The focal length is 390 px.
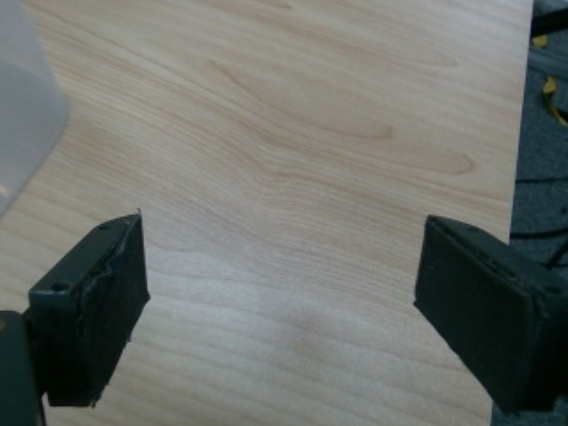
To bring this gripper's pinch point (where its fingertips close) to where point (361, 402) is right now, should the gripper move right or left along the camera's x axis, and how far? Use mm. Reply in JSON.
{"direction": "right", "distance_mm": 30}

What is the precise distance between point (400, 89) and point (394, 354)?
134 millimetres

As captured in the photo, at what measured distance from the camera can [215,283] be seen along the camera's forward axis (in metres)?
0.152

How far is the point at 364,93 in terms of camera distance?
20.5 centimetres

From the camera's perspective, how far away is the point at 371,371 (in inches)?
5.93

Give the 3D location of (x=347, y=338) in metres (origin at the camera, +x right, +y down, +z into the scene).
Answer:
(0.024, 0.049, 0.154)

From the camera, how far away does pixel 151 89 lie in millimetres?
182

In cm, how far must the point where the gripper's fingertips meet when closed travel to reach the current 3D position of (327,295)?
5.6

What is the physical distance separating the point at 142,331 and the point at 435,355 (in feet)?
0.376

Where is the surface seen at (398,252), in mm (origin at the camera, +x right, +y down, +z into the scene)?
(49, 17, 173)

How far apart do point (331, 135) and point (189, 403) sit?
0.132m

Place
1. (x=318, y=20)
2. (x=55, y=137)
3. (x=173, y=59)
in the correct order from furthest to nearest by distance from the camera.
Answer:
(x=318, y=20)
(x=173, y=59)
(x=55, y=137)

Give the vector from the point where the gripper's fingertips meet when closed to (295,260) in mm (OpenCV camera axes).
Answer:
(6, 11, 50)

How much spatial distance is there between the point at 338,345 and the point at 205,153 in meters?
0.099

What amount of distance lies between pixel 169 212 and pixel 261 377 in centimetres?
7.5

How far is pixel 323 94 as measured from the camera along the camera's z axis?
20.0 centimetres

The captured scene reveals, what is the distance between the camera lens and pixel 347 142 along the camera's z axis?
0.190 meters

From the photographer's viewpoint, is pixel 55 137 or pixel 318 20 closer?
pixel 55 137

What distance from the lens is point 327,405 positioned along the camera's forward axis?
0.468 feet

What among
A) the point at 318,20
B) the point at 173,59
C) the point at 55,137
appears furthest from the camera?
the point at 318,20

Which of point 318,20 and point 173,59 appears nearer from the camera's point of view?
point 173,59

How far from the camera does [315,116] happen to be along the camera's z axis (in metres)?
0.193

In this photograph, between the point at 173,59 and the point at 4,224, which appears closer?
the point at 4,224

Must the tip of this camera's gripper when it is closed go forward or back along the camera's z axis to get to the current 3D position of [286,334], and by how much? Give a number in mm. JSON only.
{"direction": "forward", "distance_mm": 37}

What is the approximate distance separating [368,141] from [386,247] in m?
0.054

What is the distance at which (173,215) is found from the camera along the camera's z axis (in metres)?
0.159

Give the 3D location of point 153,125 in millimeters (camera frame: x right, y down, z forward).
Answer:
(-61, -41, 174)
